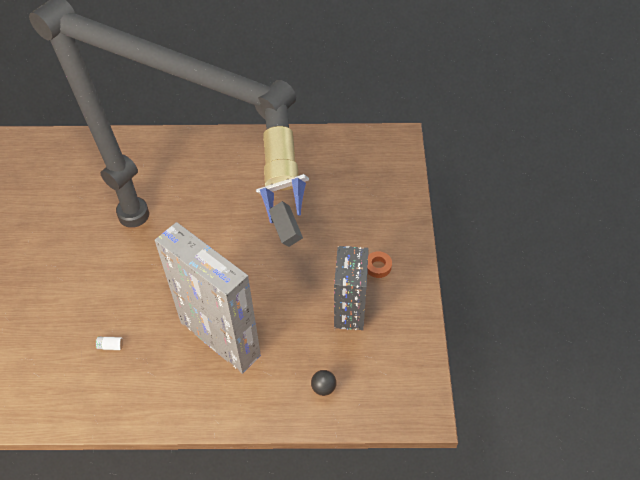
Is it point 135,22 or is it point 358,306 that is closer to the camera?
point 358,306

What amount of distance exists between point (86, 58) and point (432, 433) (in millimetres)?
2687

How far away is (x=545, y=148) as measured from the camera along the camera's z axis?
3.096m

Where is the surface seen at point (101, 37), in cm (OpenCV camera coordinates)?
(-39.8, -36.9, 136.4)

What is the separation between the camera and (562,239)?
2816mm

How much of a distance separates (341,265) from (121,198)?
0.559 metres

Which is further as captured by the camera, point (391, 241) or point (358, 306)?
point (391, 241)

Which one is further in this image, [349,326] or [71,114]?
[71,114]

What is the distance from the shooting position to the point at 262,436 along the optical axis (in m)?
1.460

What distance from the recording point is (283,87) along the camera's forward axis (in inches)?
56.41

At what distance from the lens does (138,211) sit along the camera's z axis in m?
1.756

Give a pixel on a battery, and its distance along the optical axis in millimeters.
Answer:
[109,343], 1559 millimeters

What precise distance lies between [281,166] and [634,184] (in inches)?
82.03

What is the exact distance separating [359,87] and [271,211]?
6.830 ft

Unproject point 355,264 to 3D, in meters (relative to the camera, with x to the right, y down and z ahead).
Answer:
(0.071, 0.049, 1.493)

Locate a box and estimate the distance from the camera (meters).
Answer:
[350, 287], 1.468 meters

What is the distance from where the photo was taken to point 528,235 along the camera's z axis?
282.9 centimetres

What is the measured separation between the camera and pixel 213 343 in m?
1.542

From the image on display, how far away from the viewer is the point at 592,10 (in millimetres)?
3639
